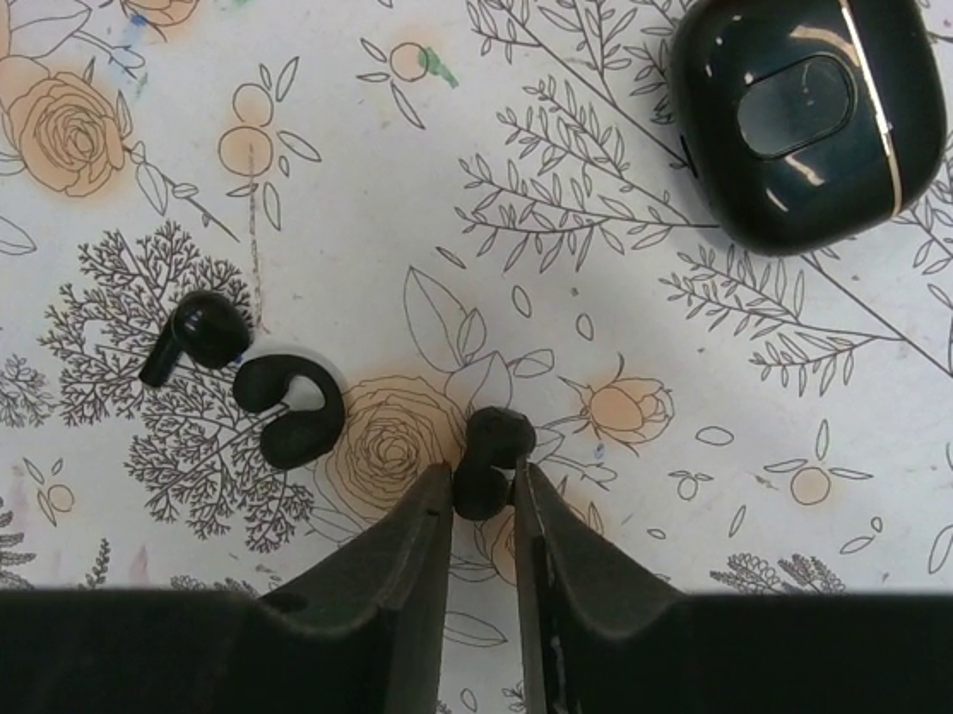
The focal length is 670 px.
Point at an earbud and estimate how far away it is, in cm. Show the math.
Pixel: (204, 326)
Opposite edges: (165, 329), (226, 363)
Apparent size = sqrt((226 - 165)^2 + (363 - 329)^2) = 70 px
Physical size: about 1.5 cm
Depth = focal length * physical size / apparent size = 670 * 1.5 / 70 = 14.4 cm
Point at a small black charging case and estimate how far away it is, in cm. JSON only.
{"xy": [808, 98], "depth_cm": 11.9}
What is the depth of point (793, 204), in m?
0.125
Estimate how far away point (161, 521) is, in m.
0.173
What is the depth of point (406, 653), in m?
0.083
